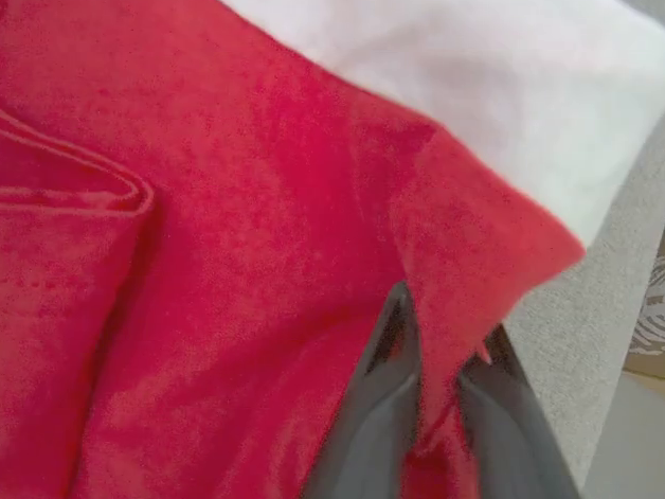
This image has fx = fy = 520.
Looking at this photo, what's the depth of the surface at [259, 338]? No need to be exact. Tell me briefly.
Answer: Looks like 6 inches.
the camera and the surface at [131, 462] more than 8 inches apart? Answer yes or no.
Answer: no
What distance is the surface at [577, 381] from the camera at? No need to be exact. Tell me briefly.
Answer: Roughly 10 inches.
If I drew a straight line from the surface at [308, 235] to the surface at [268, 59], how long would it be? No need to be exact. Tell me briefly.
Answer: 2 inches
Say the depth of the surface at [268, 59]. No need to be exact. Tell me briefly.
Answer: Somewhere near 7 inches.
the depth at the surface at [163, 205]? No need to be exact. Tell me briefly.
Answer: 6 inches, roughly.
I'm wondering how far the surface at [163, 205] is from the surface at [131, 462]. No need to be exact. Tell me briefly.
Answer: approx 3 inches
